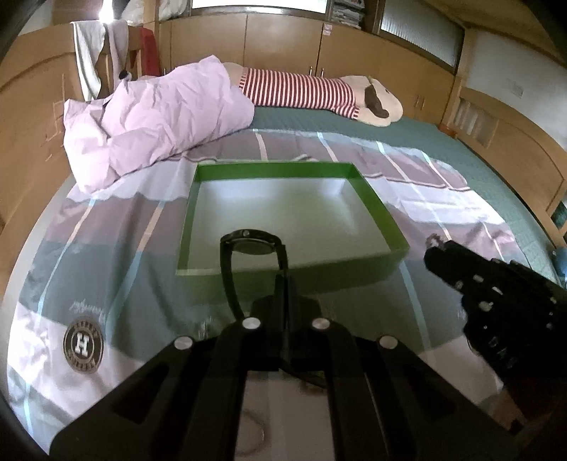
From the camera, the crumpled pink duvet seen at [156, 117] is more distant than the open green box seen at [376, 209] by 88 millimetres.
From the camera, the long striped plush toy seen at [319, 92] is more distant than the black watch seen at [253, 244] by 676 millimetres.
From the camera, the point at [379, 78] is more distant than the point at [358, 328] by 736 millimetres.
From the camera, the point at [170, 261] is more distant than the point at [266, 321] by 190 millimetres.
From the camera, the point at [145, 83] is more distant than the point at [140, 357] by 230 millimetres.
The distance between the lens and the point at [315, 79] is 824 millimetres.
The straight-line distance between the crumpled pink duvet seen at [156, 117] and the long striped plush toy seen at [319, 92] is 690 millimetres.
